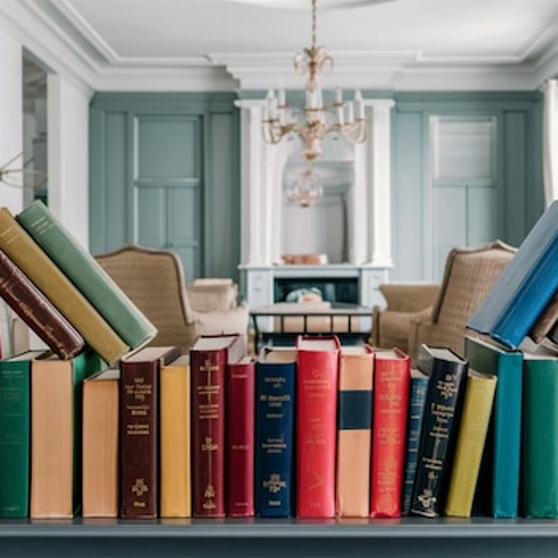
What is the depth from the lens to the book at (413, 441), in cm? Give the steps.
Edges: (419, 370), (409, 514)
Real size across the view ≈ 19.3 cm
Size in pixels = √((419 - 409)² + (514 - 370)²) = 144 px
Focal length ≈ 820 px
Depth = focal length · real size / size in pixels = 820 · 19.3 / 144 = 109.9 cm
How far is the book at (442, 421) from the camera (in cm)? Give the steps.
Edges: (443, 348), (435, 517)
Real size across the view ≈ 22.5 cm
Size in pixels = √((443 - 435)² + (517 - 348)²) = 169 px
Depth = focal length · real size / size in pixels = 820 · 22.5 / 169 = 109.2 cm
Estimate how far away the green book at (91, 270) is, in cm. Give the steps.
Edges: (25, 207), (148, 344)
Real size across the view ≈ 26.1 cm
Size in pixels = √((148 - 25)² + (344 - 207)²) = 184 px
Depth = focal length · real size / size in pixels = 820 · 26.1 / 184 = 116.3 cm
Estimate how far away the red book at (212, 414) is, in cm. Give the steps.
Edges: (216, 335), (216, 517)
Real size across the view ≈ 24.3 cm
Size in pixels = 517 - 335 = 182 px
Depth = focal length · real size / size in pixels = 820 · 24.3 / 182 = 109.5 cm
